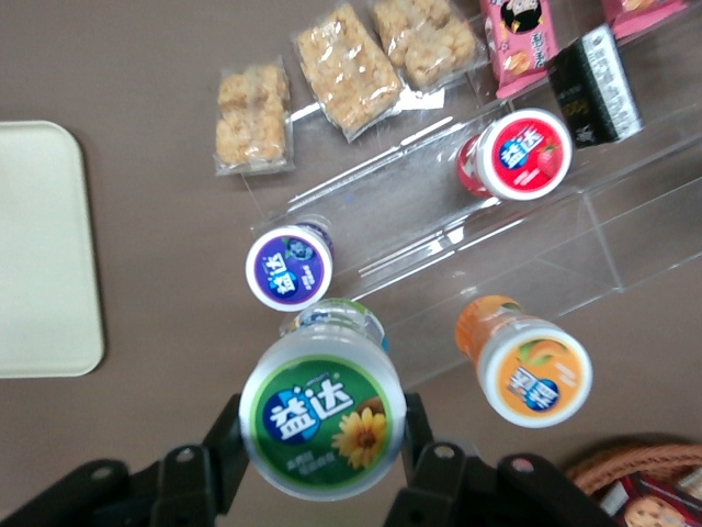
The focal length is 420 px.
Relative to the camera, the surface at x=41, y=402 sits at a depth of 46.4 centimeters.
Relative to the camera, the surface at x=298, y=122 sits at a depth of 41.6 centimeters.
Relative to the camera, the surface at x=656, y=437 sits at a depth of 45.8 centimeters.
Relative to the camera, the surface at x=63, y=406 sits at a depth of 46.5 centimeters.
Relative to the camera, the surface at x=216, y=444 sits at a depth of 11.2 centimeters.
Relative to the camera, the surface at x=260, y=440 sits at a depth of 13.2 centimeters.
